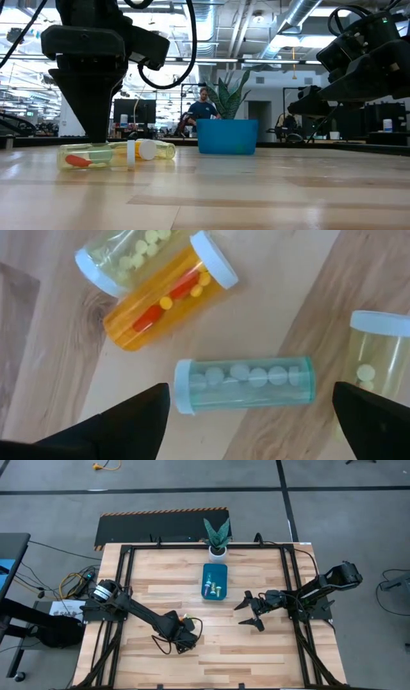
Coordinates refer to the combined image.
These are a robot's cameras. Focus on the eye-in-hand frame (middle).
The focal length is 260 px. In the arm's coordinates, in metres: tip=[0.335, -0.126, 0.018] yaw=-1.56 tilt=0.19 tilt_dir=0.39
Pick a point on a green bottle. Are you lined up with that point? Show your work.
Green bottle: at (244, 384)
Spot straight below the gripper: (253, 388)
Error right in the image ≈ -0.005 m
Error up in the image ≈ 0.001 m
Image right, in the arm's axes = (cos(yaw), sin(yaw)) = (cos(-1.56), sin(-1.56)) = (0.011, -1.000)
Image up, in the arm's axes = (-sin(yaw), cos(yaw)) = (1.000, 0.011)
Move = error right * image right + error up * image up = -0.005 * (0.011, -1.000) + 0.001 * (1.000, 0.011) = (0.001, 0.005) m
Goal = tip + move = (0.335, -0.126) + (0.001, 0.005) = (0.336, -0.121) m
Length of the move = sqrt(0.001^2 + 0.005^2) = 0.005 m
Lined up (within 0.02 m)? 0.005 < 0.02, so yes
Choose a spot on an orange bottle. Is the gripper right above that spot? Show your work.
Orange bottle: at (169, 298)
Spot straight below the gripper: (253, 388)
Error right in the image ≈ -0.040 m
Error up in the image ≈ 0.041 m
Image right, in the arm's axes = (cos(yaw), sin(yaw)) = (cos(-1.56), sin(-1.56)) = (0.011, -1.000)
Image up, in the arm's axes = (-sin(yaw), cos(yaw)) = (1.000, 0.011)
Move = error right * image right + error up * image up = -0.040 * (0.011, -1.000) + 0.041 * (1.000, 0.011) = (0.041, 0.040) m
Goal = tip + move = (0.335, -0.126) + (0.041, 0.040) = (0.376, -0.086) m
Length of the move = sqrt(0.041^2 + 0.040^2) = 0.057 m
Lined up (within 0.02 m)? 0.057 >= 0.02, so no
